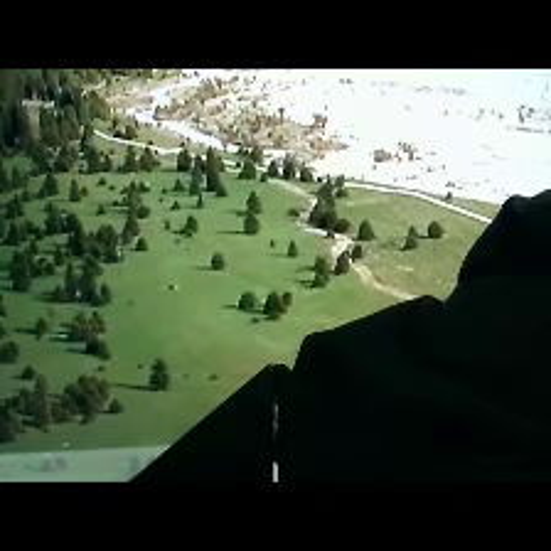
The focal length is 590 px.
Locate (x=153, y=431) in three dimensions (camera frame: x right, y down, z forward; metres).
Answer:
(-0.060, 0.085, 0.344)

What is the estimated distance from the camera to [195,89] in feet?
1.051

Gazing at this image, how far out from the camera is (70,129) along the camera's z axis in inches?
13.16

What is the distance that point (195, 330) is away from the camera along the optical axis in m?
0.336

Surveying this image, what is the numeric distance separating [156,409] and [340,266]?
0.134 m

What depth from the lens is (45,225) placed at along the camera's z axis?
34.3 cm

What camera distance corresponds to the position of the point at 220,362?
1.103ft

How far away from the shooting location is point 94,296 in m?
0.344

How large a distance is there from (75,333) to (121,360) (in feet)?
0.106

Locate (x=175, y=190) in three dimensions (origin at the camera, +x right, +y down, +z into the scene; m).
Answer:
(-0.045, -0.053, 0.329)

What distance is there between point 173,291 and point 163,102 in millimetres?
105

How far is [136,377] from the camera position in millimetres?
344

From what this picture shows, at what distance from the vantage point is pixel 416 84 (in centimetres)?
30.3

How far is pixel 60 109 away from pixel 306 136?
5.50 inches

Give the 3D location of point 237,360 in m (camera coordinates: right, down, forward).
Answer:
(-0.011, 0.043, 0.334)

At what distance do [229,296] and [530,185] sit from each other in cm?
16.7

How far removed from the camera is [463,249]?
308 millimetres

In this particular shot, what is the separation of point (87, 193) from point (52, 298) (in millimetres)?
66
